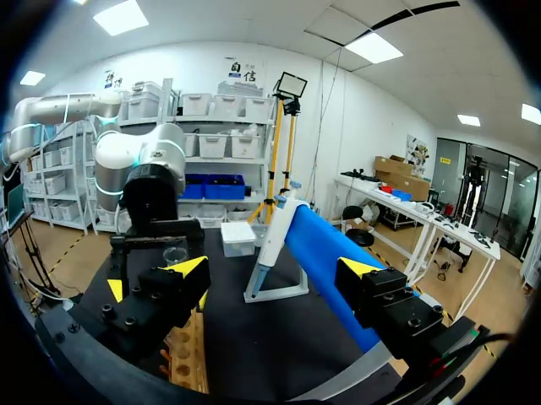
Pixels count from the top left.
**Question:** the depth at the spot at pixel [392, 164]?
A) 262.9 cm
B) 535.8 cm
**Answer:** A)

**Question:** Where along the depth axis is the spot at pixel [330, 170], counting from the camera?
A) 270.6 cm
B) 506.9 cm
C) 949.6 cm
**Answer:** A)

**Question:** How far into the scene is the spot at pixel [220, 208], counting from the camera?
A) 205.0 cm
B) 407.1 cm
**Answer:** A)

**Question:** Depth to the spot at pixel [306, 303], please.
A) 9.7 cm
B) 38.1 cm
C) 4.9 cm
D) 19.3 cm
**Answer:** B)

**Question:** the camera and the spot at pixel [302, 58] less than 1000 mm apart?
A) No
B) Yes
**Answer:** A)

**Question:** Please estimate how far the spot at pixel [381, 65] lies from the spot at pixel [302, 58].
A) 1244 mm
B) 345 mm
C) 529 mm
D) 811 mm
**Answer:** A)

